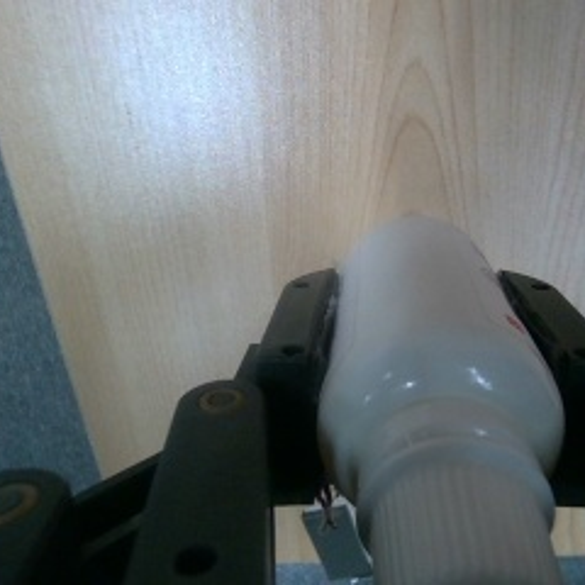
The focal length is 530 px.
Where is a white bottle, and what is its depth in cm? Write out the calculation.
Position in the image: (439, 400)
Opposite edges: (320, 400), (559, 400)
Size in the image = 559 - 320 = 239 px
Real size ≈ 3.2 cm
Distance = focal length · real size / size in the image = 530 · 3.2 / 239 = 7.1 cm
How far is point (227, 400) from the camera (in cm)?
7.3
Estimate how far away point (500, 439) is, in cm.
6.2
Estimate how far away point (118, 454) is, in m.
0.215
